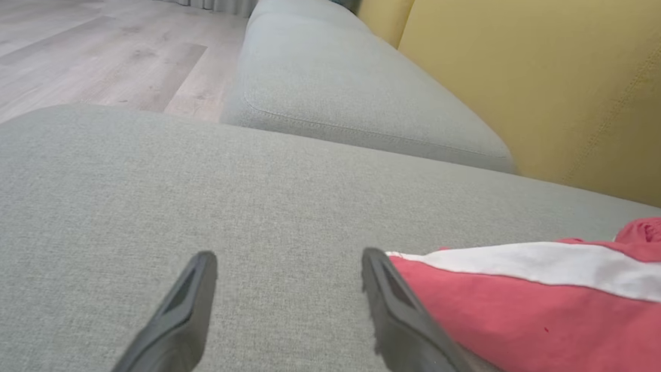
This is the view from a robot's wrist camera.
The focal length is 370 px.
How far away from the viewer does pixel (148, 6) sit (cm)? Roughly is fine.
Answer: 297 cm
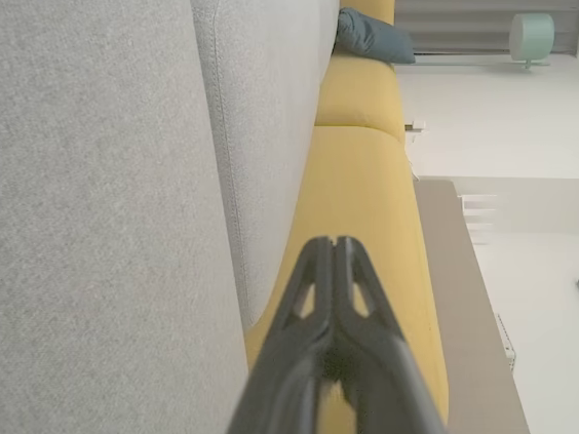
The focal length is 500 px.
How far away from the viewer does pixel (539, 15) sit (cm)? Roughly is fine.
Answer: 301 cm
